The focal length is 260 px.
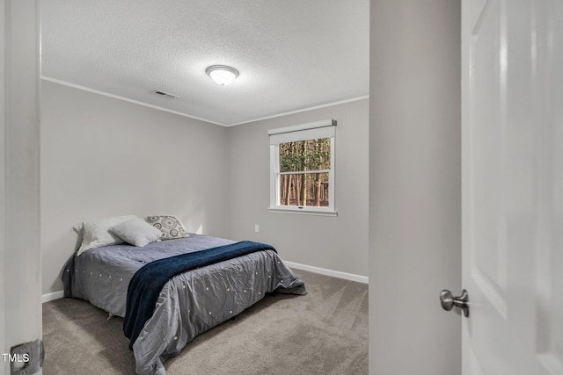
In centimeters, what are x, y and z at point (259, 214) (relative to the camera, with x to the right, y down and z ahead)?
(-38, 48, 463)

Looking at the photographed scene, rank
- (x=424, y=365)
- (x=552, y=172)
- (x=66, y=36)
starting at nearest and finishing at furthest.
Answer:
(x=552, y=172) < (x=424, y=365) < (x=66, y=36)

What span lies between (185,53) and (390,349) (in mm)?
2654

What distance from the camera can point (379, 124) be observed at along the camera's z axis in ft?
3.83

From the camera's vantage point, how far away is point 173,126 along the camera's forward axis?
4180 mm

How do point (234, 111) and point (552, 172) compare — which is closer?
point (552, 172)

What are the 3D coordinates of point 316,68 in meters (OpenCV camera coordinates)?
(0.36, -1.22, 2.72)

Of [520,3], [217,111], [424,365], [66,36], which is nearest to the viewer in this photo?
[520,3]

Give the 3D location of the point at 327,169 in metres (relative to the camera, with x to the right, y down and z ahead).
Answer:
(0.70, -0.28, 4.00)

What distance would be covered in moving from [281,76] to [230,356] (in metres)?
2.69

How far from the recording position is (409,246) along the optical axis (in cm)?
109

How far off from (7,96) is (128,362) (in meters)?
2.15

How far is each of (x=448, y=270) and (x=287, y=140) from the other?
348 centimetres

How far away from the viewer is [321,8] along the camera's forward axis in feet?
5.97

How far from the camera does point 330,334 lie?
231 centimetres

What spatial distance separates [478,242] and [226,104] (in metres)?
3.72

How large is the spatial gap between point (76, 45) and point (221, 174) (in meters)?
2.91

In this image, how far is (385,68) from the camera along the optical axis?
1150mm

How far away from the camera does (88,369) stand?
1841mm

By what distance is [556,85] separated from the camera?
34 cm

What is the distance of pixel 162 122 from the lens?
403 centimetres

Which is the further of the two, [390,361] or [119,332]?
[119,332]
